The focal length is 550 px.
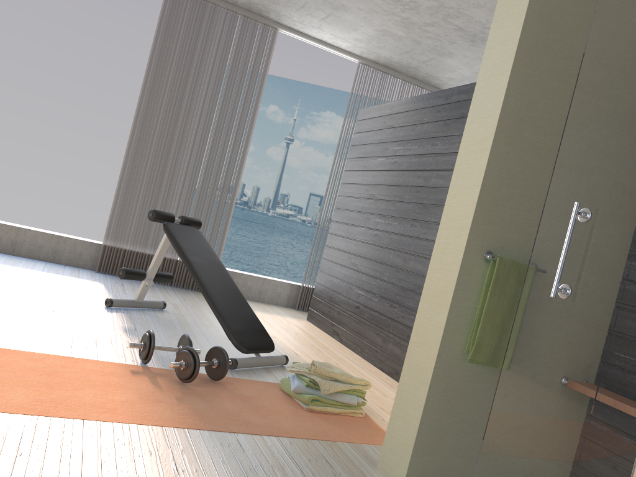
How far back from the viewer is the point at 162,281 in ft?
13.5

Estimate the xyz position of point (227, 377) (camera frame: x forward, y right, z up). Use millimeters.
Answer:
(2957, -485, -745)

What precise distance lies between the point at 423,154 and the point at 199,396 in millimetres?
2524

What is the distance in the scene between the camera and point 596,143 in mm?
1704

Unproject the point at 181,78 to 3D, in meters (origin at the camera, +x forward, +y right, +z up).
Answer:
(5.20, -1.29, 1.51)

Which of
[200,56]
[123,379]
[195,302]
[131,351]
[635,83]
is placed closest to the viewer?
[635,83]

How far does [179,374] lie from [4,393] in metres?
0.79

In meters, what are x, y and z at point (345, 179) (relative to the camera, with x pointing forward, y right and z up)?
(5.35, 0.27, 0.58)

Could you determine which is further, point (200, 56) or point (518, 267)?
point (200, 56)

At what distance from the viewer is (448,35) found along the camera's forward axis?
4.69 metres

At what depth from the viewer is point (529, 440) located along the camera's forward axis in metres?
1.68

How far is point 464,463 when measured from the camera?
2.24 meters

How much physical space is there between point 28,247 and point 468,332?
4.21 meters

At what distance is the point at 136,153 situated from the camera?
5099mm

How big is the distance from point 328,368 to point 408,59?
3.72 metres

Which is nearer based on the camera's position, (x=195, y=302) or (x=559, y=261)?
(x=559, y=261)

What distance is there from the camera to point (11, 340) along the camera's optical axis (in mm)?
2674

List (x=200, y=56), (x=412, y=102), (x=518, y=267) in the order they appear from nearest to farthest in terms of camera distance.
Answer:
1. (x=518, y=267)
2. (x=412, y=102)
3. (x=200, y=56)

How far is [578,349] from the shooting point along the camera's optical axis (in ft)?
5.24

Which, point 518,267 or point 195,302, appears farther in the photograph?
point 195,302

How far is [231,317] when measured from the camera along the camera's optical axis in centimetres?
336

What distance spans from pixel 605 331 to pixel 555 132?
99 centimetres

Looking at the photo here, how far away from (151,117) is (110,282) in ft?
5.16
